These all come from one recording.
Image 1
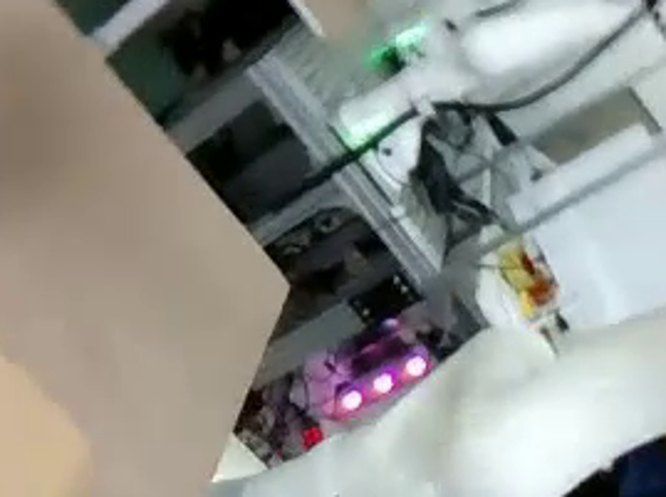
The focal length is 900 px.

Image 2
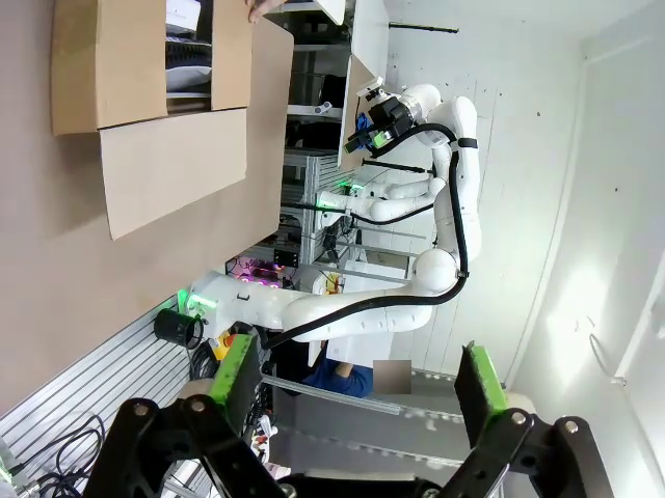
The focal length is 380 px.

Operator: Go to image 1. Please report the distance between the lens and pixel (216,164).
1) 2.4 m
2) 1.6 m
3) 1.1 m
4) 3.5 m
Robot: 1) 2.4 m
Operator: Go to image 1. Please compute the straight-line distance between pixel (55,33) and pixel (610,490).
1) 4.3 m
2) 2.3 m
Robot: 2) 2.3 m
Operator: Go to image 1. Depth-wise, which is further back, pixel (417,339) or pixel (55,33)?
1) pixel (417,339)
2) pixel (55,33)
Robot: 1) pixel (417,339)
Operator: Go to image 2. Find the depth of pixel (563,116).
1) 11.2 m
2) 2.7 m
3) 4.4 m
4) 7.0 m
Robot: 2) 2.7 m
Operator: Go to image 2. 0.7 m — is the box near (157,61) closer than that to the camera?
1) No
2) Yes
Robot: 2) Yes
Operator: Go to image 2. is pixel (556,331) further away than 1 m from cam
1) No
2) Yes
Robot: 2) Yes
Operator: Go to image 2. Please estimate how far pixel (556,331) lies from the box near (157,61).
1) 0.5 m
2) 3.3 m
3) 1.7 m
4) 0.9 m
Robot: 2) 3.3 m
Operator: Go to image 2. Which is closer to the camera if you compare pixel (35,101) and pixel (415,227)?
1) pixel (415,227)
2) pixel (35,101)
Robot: 2) pixel (35,101)
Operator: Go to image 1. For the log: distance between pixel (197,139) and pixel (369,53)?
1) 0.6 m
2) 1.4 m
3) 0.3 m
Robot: 1) 0.6 m
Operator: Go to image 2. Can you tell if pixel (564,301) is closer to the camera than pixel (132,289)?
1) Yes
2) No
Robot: 2) No
